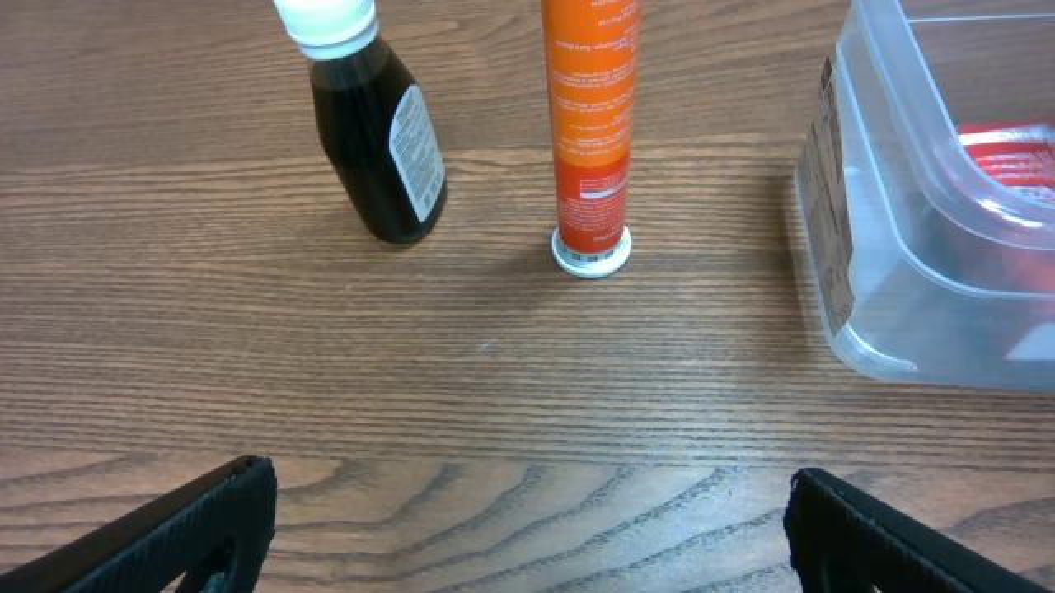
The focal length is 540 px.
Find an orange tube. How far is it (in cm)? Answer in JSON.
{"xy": [590, 27], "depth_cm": 13.7}
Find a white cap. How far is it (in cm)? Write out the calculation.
Location: (314, 32)
Edge pixels: (287, 28), (376, 28)
Span in pixels = 376 − 287 = 89 px
Actual span ≈ 2.8 cm
Depth = focal length × actual span ÷ span in pixels = 540 × 2.8 ÷ 89 = 17.0 cm
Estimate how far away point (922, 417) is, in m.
0.185
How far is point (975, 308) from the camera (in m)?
0.150
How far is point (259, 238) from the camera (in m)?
0.261
